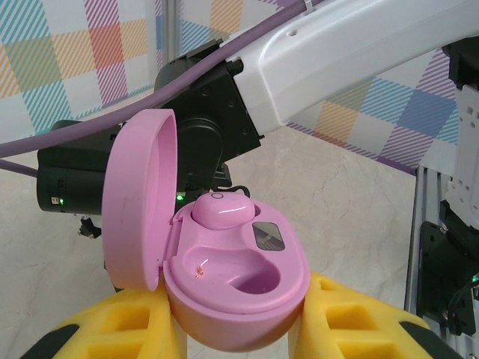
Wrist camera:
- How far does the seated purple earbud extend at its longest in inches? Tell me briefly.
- I'd guess 0.8in.
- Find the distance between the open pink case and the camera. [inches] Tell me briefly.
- About 3.1in from the camera.
